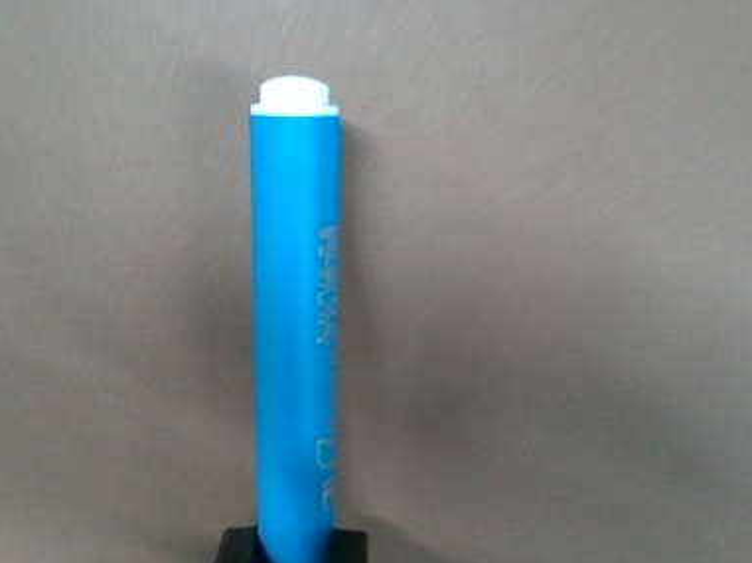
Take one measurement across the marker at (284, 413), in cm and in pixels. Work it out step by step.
True span ~ 1.5 cm
Edge pixels: (255, 413), (334, 413)
Span in the image = 334 - 255 = 79 px
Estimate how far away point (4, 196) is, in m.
0.164
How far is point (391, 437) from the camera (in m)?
0.170
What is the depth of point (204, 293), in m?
0.166
